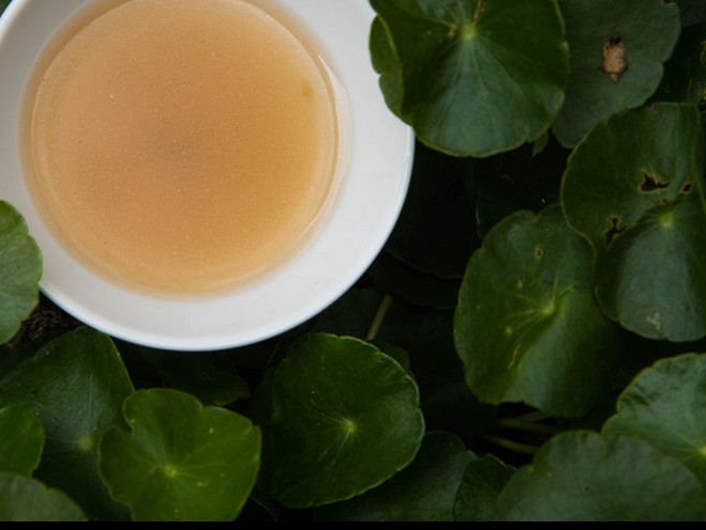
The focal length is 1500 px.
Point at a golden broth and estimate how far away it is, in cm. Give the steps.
Location: (179, 137)
Opposite edges: (55, 41), (307, 233)
Span in the image = √((307 - 55)² + (233 - 41)²) = 317 px
Real span ≈ 7.7 cm
Distance from the camera = focal length × real span / span in the image = 1500 × 7.7 / 317 = 36.4 cm
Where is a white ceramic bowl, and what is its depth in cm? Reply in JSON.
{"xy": [356, 120], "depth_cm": 35.9}
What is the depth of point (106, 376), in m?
0.344
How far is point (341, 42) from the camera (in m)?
0.358
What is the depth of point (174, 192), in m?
0.363
